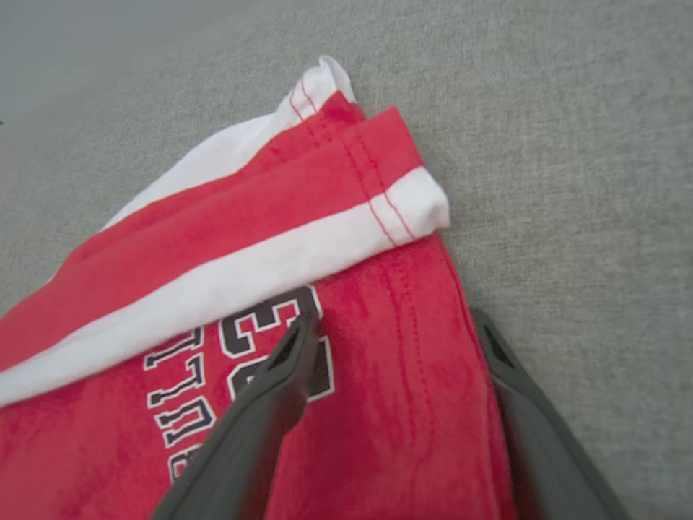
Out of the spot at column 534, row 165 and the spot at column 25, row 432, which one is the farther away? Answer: The spot at column 25, row 432 sits farther back.
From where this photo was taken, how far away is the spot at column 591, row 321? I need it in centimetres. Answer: 9.2 centimeters, roughly.
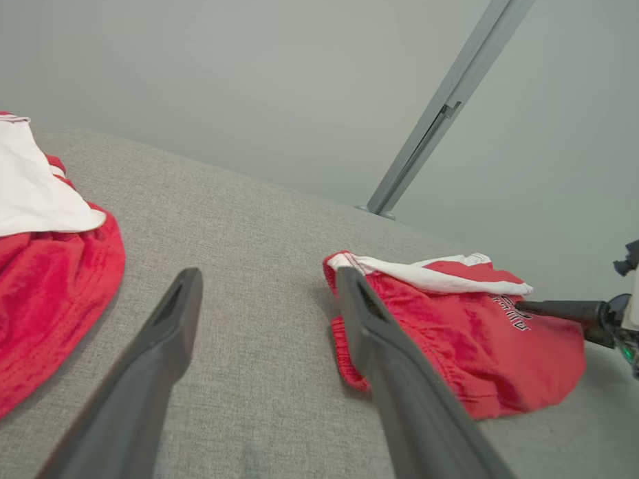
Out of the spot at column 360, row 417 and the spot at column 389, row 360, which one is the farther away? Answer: The spot at column 360, row 417 sits farther back.
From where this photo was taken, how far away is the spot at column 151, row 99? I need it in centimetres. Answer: 57.7 centimeters, roughly.
